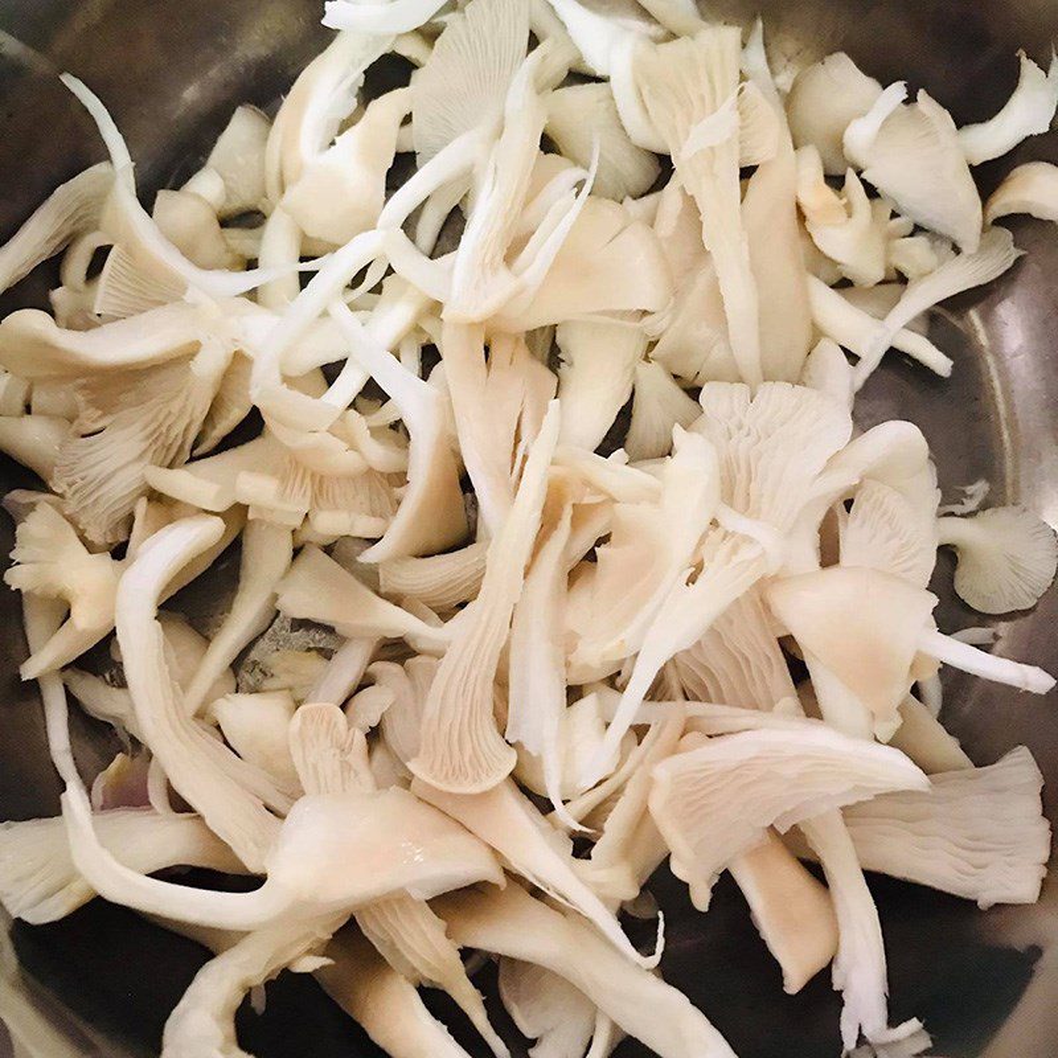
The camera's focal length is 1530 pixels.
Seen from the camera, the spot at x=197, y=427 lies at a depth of 332 mm.
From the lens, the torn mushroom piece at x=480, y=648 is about 307 mm away.
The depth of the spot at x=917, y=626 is 301 mm.
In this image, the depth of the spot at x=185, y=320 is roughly 323 mm.
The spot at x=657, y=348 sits 340 mm from the camera.
